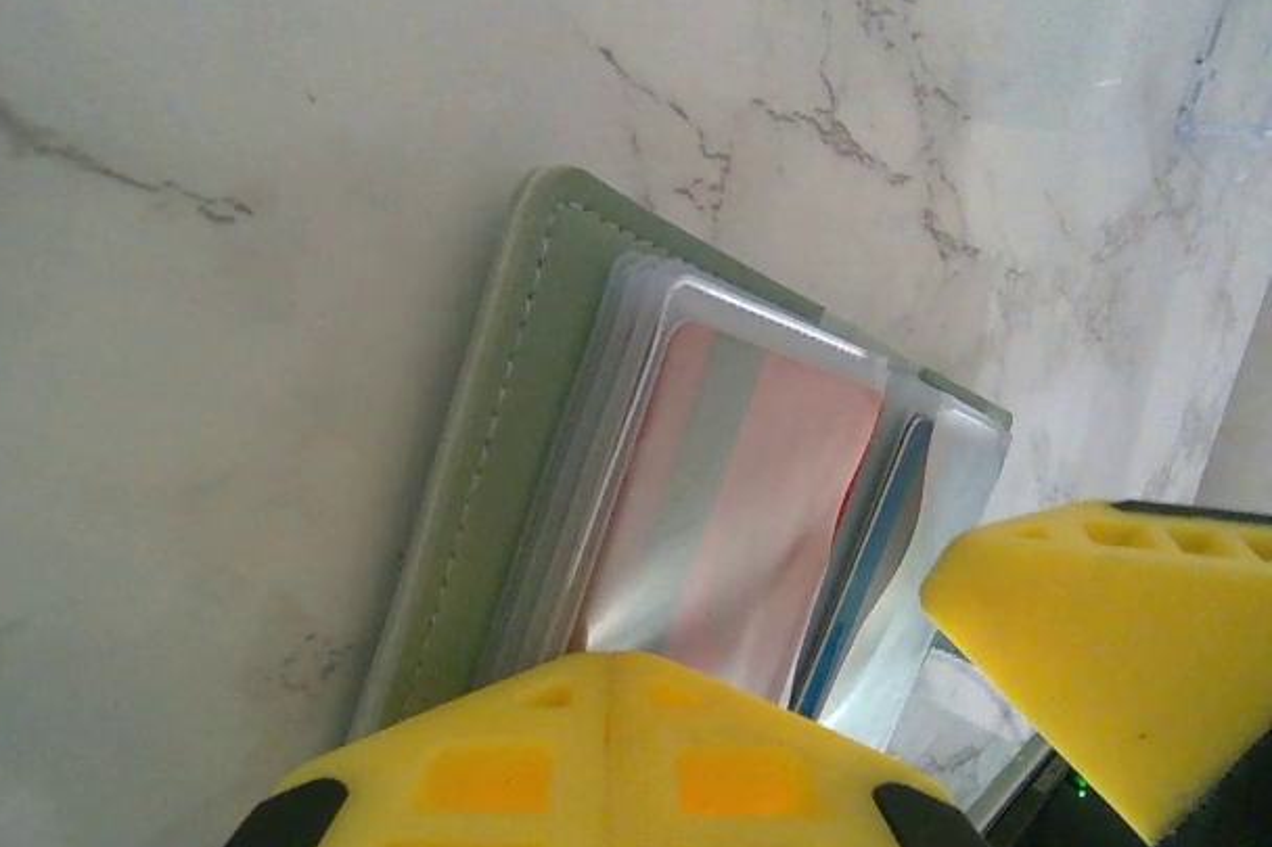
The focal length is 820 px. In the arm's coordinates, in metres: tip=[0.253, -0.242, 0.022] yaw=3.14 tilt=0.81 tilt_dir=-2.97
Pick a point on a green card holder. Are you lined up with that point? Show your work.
Green card holder: at (572, 224)
Spot straight below the gripper: (528, 644)
Offset right in the image ≈ 0.000 m
Offset up in the image ≈ 0.053 m
Image right, in the arm's axes = (cos(yaw), sin(yaw)) = (cos(3.14), sin(3.14)) = (-1.000, 0.002)
Image up, in the arm's axes = (-sin(yaw), cos(yaw)) = (-0.002, -1.000)
Move = offset right · image right + offset up · image up = 0.000 · (-1.000, 0.002) + 0.053 · (-0.002, -1.000) = (0.000, -0.053) m
New position = tip + move = (0.253, -0.242) + (0.000, -0.053) = (0.253, -0.295) m
Length of the move = √(0.000² + (-0.053)²) = 0.053 m
Lined up (within 0.02 m)? 0.053 ≥ 0.02, so no
